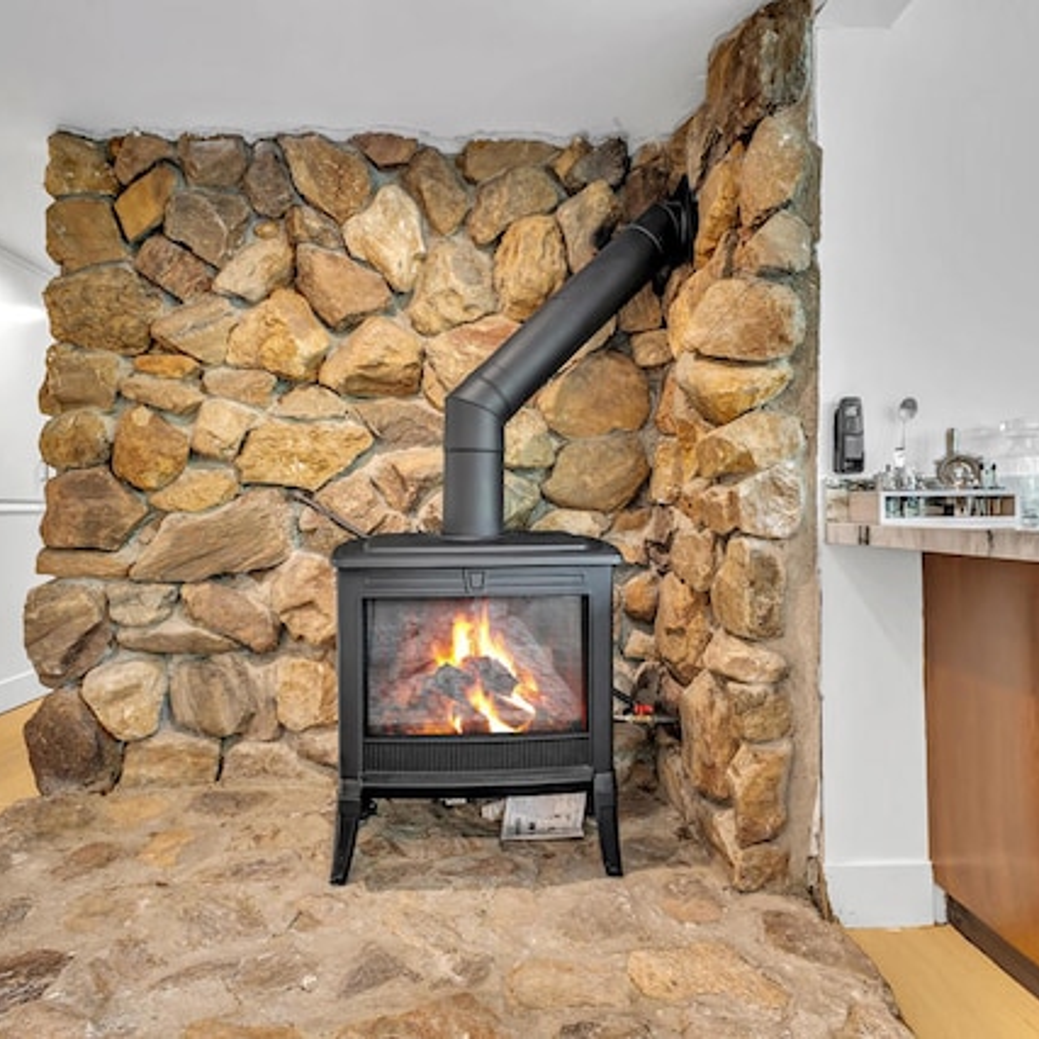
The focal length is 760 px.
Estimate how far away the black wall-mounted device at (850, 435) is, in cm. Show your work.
Edges: (848, 396), (848, 474)
Physical size ≈ 16.6 cm
Size in pixels = 474 − 396 = 78 px
Distance from the camera = focal length × physical size / size in pixels = 760 × 16.6 / 78 = 161.7 cm
